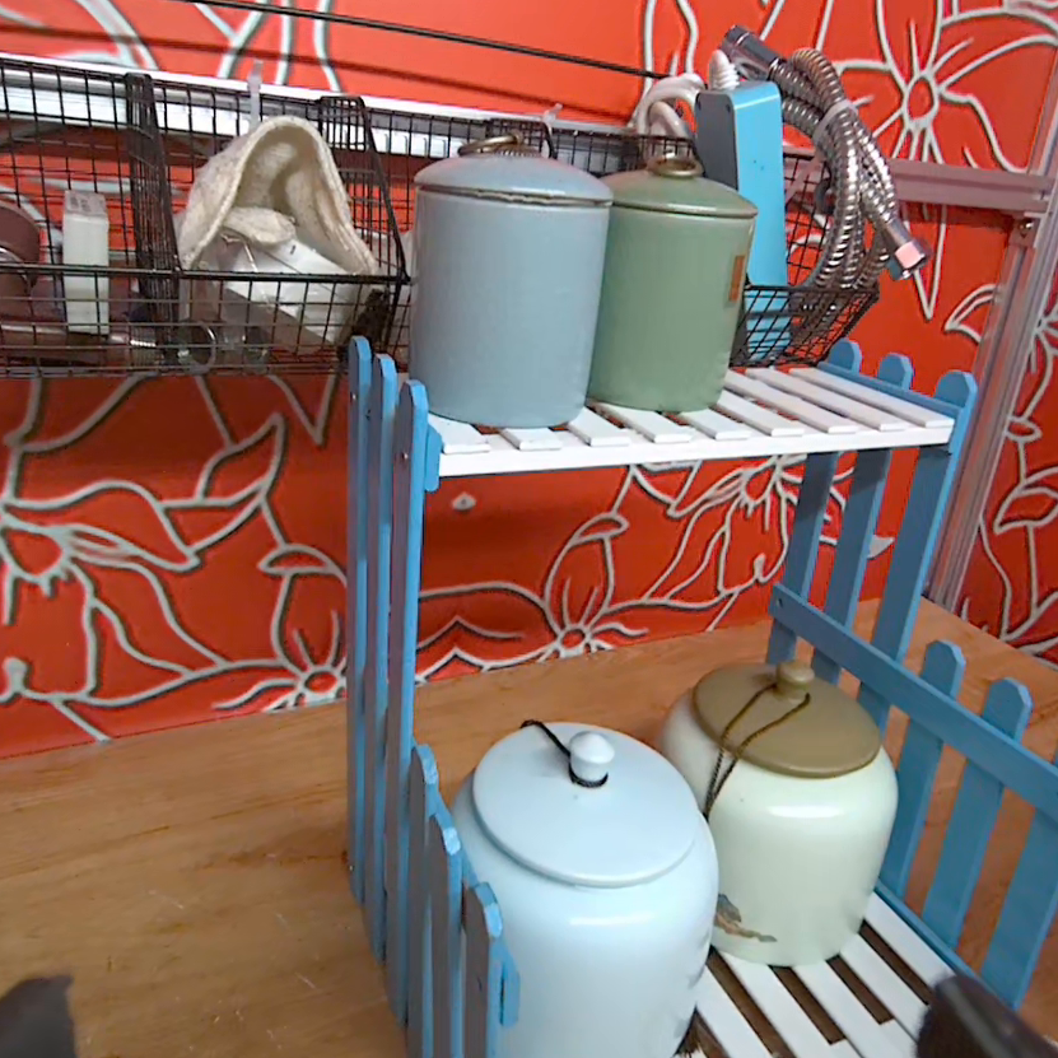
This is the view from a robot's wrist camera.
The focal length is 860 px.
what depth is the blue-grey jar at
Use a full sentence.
The distance from the camera to the blue-grey jar is 12.0 inches.
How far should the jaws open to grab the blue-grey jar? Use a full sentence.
To grasp the blue-grey jar, the gripper must open about 2.8 inches.
